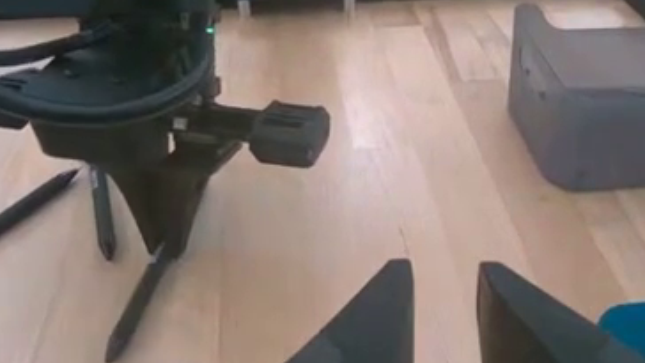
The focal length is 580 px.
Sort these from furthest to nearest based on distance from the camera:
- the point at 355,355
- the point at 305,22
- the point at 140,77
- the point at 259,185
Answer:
the point at 305,22
the point at 259,185
the point at 140,77
the point at 355,355

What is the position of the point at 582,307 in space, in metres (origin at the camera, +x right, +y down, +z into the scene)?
(0.151, 0.073, 0.317)

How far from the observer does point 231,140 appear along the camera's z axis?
329mm

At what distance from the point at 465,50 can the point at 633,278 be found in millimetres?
285

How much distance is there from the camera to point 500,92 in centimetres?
48.6

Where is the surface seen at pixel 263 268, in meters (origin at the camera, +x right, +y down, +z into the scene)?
(-0.035, 0.053, 0.354)

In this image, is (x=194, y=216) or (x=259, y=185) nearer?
(x=194, y=216)

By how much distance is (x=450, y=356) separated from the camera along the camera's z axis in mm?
300

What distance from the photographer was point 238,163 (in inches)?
16.93

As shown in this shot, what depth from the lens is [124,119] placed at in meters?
0.25

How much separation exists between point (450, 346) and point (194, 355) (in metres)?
0.14

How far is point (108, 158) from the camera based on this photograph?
26.9cm

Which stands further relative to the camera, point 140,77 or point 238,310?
point 238,310

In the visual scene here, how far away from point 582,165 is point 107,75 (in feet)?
0.96

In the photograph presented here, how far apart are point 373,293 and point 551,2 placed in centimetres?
61.7

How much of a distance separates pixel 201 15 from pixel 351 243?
0.16 metres

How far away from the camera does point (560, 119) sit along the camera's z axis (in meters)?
0.36

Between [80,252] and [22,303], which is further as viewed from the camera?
[80,252]

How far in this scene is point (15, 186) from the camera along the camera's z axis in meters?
0.42

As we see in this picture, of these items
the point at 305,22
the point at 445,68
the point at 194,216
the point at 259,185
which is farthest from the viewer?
the point at 305,22

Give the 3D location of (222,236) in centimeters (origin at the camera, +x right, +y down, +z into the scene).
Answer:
(-6.2, 3.5, 37.7)

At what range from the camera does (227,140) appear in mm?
329

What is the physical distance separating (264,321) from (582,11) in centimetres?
48.9
